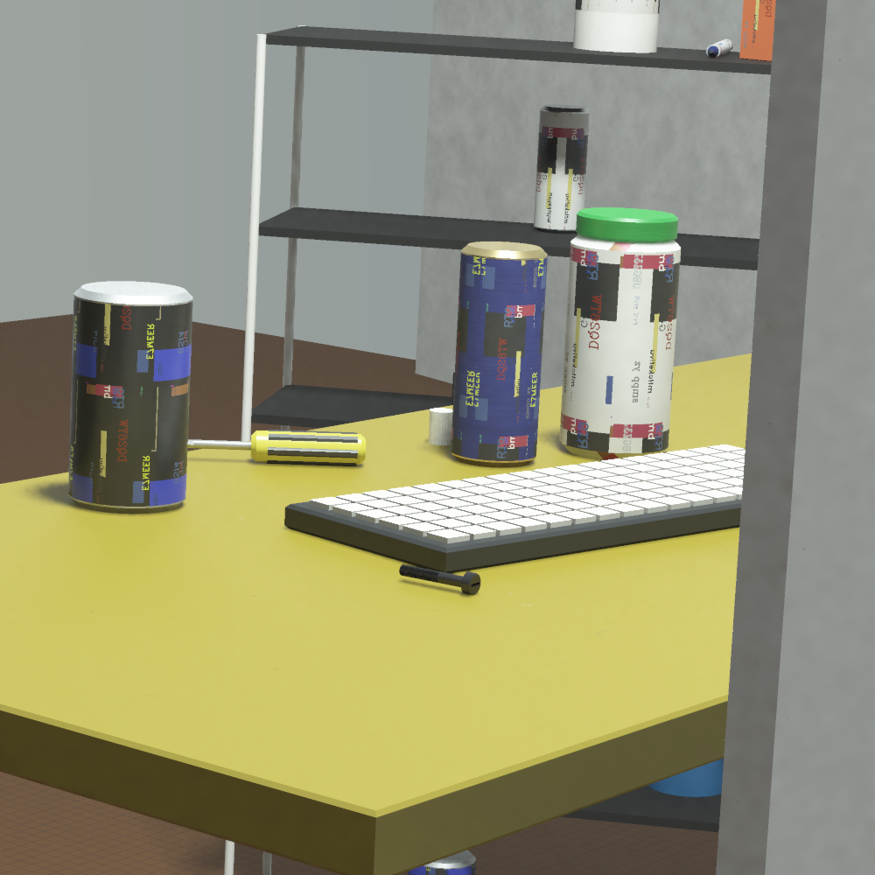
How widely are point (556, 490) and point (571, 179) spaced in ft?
5.223

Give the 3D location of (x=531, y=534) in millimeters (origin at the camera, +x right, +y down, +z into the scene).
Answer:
(50, 52, 1674)

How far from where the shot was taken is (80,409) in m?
1.737

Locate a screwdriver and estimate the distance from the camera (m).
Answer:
(297, 447), 1.895 m

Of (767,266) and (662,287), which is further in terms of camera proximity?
(662,287)

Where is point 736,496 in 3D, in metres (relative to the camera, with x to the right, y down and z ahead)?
(0.171, 0.034, 1.795)

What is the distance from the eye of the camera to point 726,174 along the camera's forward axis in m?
6.429

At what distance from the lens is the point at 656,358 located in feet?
6.423

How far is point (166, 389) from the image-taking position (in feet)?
5.682

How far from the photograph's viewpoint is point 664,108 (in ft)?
21.576

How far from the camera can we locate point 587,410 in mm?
1962

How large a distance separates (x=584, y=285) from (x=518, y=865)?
1.950 metres

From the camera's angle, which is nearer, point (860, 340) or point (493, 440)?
point (860, 340)

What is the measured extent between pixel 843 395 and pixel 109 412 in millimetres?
710

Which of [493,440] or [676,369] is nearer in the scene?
[493,440]

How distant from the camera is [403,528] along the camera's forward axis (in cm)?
166.5

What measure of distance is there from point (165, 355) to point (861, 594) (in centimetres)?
68.1

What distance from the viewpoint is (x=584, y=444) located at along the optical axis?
196.6 centimetres
